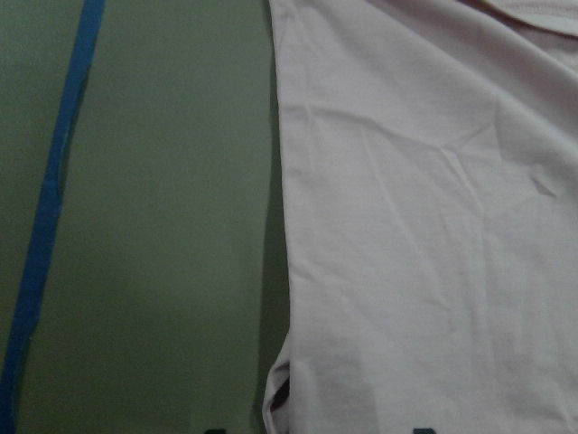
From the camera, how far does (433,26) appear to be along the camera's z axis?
0.22 m

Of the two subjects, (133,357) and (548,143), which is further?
(548,143)

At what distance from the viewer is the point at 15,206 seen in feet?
0.59

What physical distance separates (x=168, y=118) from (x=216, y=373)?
0.12 metres

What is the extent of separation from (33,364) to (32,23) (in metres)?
0.15

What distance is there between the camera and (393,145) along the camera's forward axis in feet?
0.67

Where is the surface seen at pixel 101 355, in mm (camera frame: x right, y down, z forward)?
(-77, 56, 172)

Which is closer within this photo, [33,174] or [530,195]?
[33,174]

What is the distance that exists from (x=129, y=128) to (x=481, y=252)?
0.572ft

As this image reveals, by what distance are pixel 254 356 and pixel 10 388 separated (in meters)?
0.10

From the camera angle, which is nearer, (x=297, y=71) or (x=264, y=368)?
(x=264, y=368)

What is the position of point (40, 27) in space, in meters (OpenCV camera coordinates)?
(-0.118, -0.091, 0.198)

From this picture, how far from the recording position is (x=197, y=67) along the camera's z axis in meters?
0.20

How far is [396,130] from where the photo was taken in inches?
8.16

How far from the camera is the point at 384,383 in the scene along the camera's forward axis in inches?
7.21

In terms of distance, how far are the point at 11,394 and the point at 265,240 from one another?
118 mm

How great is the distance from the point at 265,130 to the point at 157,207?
0.06 metres

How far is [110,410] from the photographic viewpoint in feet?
0.55

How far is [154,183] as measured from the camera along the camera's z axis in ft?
0.62

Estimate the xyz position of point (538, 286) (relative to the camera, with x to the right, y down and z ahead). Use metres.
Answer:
(0.119, 0.032, 0.199)

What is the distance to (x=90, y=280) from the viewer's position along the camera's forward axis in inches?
6.98
